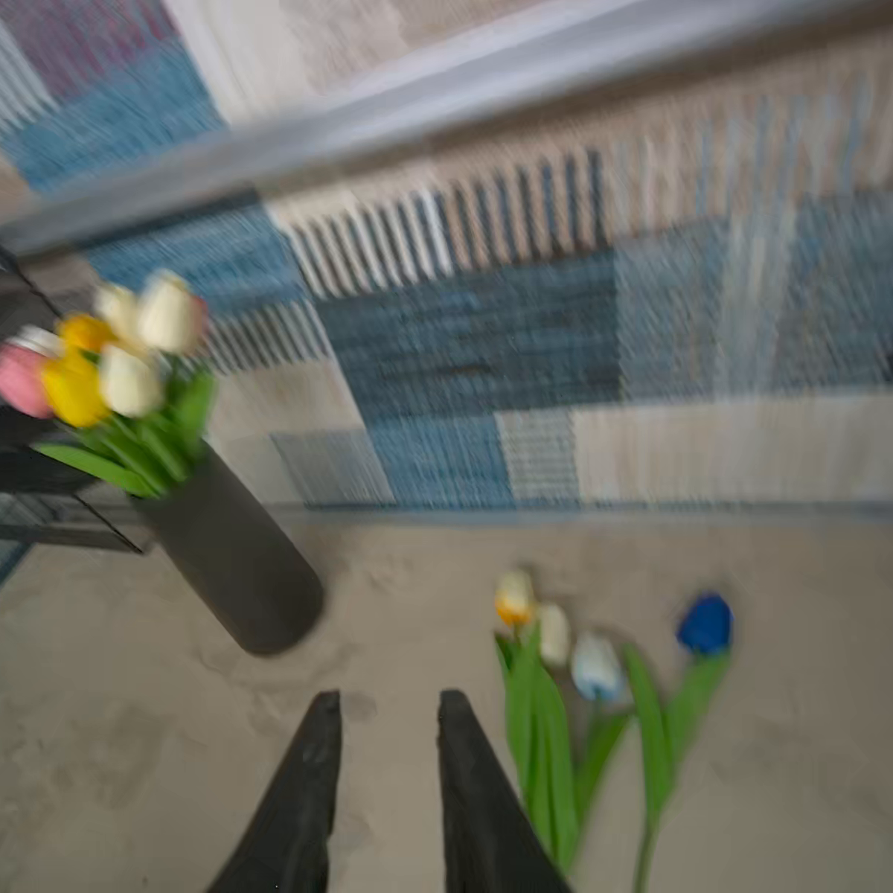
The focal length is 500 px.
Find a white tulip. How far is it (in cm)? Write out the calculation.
Location: (132, 395)
Opposite edges: (130, 352), (130, 417)
Size in the image = 417 − 352 = 65 px
Actual size ≈ 3.8 cm
Depth = focal length × actual size ÷ size in the image = 500 × 3.8 ÷ 65 = 29.2 cm
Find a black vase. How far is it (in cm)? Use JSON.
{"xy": [231, 553], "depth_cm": 42.5}
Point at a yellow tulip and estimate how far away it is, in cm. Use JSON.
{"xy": [68, 376], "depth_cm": 31.1}
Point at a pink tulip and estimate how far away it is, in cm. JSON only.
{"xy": [13, 373], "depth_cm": 32.6}
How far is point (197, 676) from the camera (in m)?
0.524
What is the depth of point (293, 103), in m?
0.343
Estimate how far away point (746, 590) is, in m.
0.409
